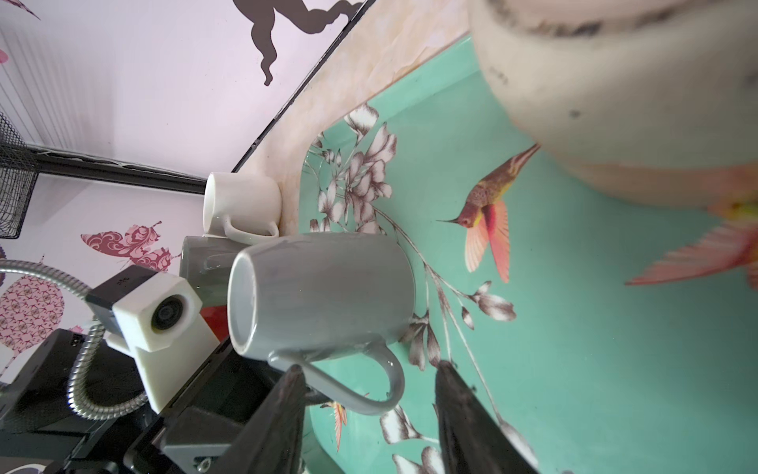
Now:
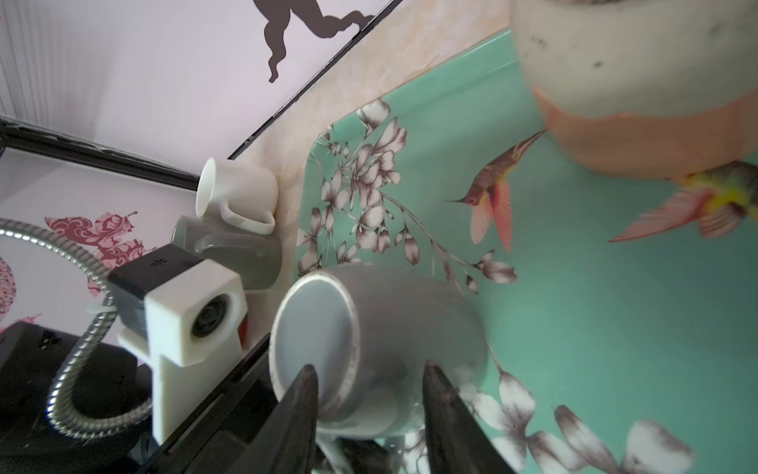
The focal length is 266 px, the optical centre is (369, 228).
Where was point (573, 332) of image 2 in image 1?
[580, 388]
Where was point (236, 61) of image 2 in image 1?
[228, 68]
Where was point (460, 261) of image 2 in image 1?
[454, 290]
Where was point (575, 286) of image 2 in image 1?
[582, 333]
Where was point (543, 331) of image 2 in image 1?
[545, 382]
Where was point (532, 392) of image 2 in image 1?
[533, 449]
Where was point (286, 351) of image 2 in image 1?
moved
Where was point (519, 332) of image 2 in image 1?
[518, 379]
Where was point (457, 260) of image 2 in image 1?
[451, 288]
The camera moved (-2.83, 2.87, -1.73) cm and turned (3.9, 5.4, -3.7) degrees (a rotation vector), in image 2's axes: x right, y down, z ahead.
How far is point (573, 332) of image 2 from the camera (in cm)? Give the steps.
Same point in image 1: (580, 388)
Lens distortion: small, but non-square pixels can throw off triangulation
Estimated depth ≈ 13.6 cm
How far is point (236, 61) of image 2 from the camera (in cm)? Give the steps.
Same point in image 1: (228, 68)
Lens distortion: small, but non-square pixels can throw off triangulation
Estimated depth ≈ 40.8 cm
